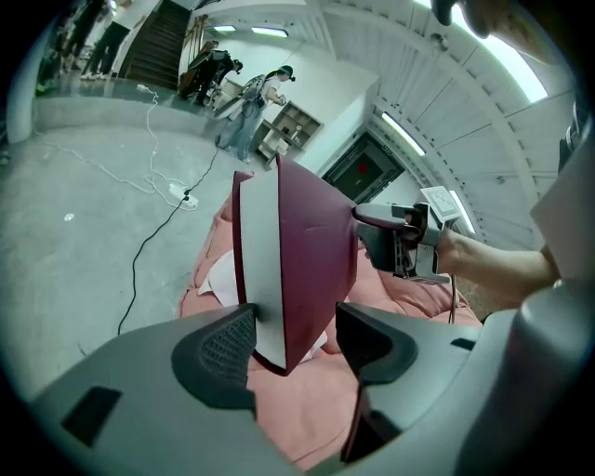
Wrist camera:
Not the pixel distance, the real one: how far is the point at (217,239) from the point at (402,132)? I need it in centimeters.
401.6 cm

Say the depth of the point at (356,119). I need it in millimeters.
2911 mm

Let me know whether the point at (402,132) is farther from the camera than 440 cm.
no

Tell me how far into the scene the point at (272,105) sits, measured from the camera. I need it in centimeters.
254.1 cm

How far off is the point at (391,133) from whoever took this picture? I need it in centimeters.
310.1 cm

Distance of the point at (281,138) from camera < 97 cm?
no

